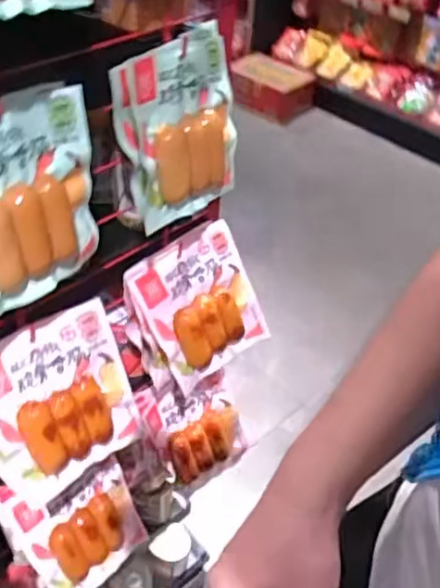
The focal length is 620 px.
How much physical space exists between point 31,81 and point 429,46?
8.169 feet

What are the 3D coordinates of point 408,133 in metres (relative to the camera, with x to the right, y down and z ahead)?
(0.819, -0.701, 2.687)

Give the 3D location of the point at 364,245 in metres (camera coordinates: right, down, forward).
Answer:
(0.510, -0.177, 2.229)

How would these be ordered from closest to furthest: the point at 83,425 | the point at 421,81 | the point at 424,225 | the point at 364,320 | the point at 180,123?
the point at 180,123, the point at 83,425, the point at 364,320, the point at 424,225, the point at 421,81

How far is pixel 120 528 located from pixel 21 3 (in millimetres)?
580

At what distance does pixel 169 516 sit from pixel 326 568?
2.348ft

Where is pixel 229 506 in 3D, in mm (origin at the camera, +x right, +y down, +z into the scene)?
(21, 535, 1654)

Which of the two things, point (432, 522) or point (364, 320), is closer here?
point (432, 522)

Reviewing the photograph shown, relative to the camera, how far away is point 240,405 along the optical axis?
1.691 meters

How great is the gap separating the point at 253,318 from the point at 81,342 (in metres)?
0.212

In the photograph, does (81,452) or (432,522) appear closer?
(432,522)

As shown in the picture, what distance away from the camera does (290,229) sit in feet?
7.399

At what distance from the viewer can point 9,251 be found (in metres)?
0.437

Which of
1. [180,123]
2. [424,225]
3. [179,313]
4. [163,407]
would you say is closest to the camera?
[180,123]

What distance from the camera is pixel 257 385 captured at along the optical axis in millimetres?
1730

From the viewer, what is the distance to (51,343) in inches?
21.57

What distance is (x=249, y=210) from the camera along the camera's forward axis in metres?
2.275

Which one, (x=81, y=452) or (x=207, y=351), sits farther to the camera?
(x=207, y=351)

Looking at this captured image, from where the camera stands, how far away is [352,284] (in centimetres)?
207.5

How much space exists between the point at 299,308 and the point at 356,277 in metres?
0.267

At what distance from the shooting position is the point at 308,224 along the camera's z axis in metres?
2.299

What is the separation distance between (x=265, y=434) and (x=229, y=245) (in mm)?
1094

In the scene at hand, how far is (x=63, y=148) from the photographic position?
1.450 feet
